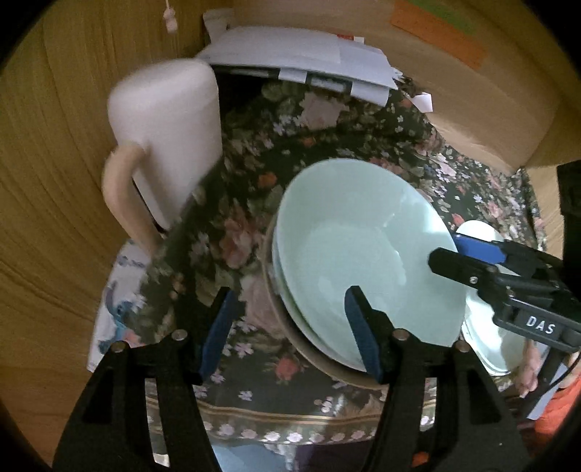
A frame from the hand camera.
Query: Does the camera see point (399, 132) at a greater distance than point (123, 323)? Yes or no?
Result: Yes
Query: Find the distance between point (250, 322) and the camera.
Result: 160mm
Query: Which is the more distant of point (134, 199) and point (386, 194)?
Result: Point (386, 194)
Query: what is distance between point (119, 324) and point (123, 323)
Result: 5mm
Query: Range to point (230, 391)?
Result: 135mm
Query: Please give distance of point (134, 199) from point (250, 322).
Result: 119mm
Query: the depth at point (119, 324)?
Result: 125mm
